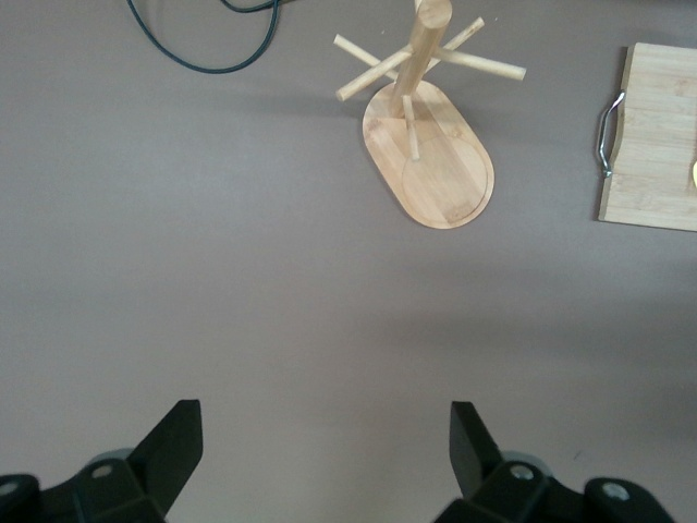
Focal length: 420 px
How far does the thick post sit to either side of the jaws? A rough figure will do. 67 mm right.
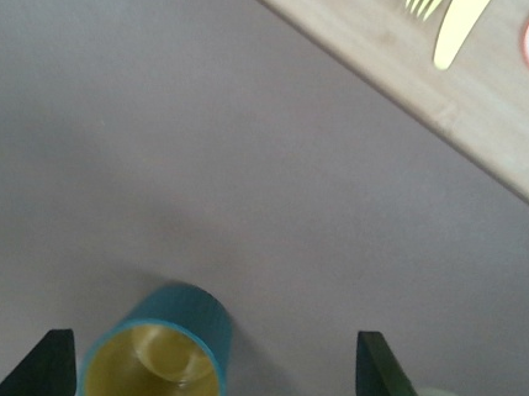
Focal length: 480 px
How far does the cup sit to either side of the jaws? A rough figure will do. 58 mm left.
